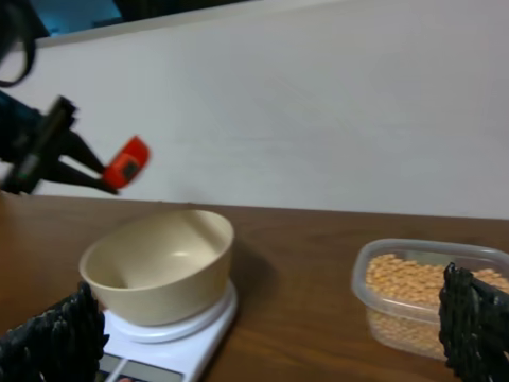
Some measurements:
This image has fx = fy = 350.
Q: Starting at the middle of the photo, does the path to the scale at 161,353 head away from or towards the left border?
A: Towards.
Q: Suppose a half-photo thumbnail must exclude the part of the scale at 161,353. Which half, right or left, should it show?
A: Right.
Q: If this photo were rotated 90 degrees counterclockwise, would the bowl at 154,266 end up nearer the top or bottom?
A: Bottom.
